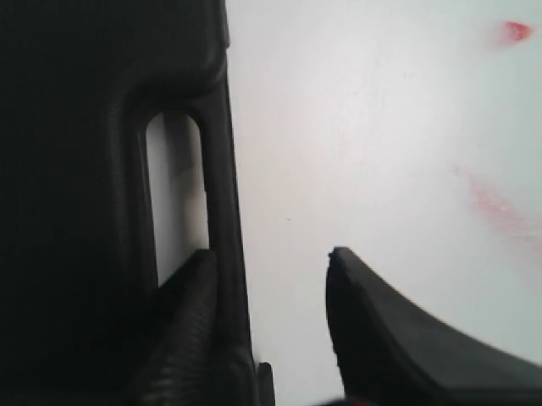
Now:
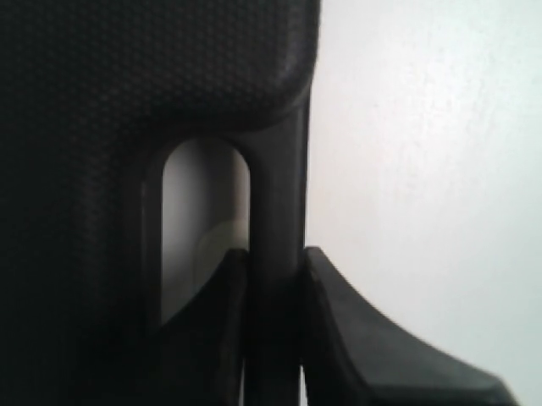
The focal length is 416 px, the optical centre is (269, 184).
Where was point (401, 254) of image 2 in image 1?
[341, 189]
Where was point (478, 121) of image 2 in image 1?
[376, 103]
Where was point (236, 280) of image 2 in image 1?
on the gripper
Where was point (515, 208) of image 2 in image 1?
[405, 154]
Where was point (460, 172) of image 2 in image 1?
[369, 134]
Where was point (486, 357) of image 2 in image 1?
[402, 251]
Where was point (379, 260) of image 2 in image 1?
[328, 194]
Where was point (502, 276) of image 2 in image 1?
[404, 197]
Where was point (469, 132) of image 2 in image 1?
[372, 110]
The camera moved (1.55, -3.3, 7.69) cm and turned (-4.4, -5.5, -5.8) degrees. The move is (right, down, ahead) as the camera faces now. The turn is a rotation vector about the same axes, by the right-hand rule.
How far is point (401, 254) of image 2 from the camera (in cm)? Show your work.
In image 1: (341, 189)
Lens distortion: small
With the camera's turn undone = (341, 189) rotated by (4.4, 5.5, 5.8) degrees = (384, 166)
Disparity in y = 166 - 254 = -88 px
Pixels from centre = 166 - 184 = -18 px
Depth = (focal length * move down - pixels from centre * move ahead) / disparity = (416 * (-3.3) - (-18) * 7.69) / (-88) = (-1372.8 - (-138.42)) / (-88) = -1234.38 / (-88) = 14.0 cm
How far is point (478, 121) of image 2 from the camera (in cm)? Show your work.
In image 1: (376, 103)
Lens distortion: small
With the camera's turn undone = (376, 103) rotated by (4.4, 5.5, 5.8) degrees = (432, 80)
Disparity in x = 432 - 478 = -46 px
Pixels from centre = 432 - 269 = 163 px
Depth = (focal length * move right - pixels from centre * move ahead) / disparity = (416 * 1.55 - 163 * 7.69) / (-46) = (644.8 - 1253.47) / (-46) = -608.67 / (-46) = 13.2 cm
